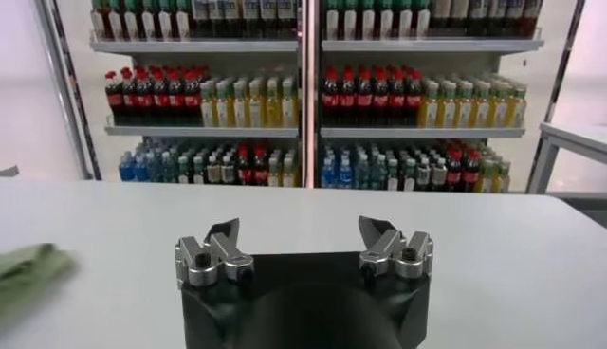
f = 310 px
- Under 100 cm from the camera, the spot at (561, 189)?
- No.
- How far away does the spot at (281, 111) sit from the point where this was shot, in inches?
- 54.1 in.
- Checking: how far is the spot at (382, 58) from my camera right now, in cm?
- I'd estimate 147.7 cm.
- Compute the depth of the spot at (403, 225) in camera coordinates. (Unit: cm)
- I'd estimate 49.0 cm.
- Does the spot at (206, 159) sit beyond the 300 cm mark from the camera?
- No.
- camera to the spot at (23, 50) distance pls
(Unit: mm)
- Estimated at 1742 mm.
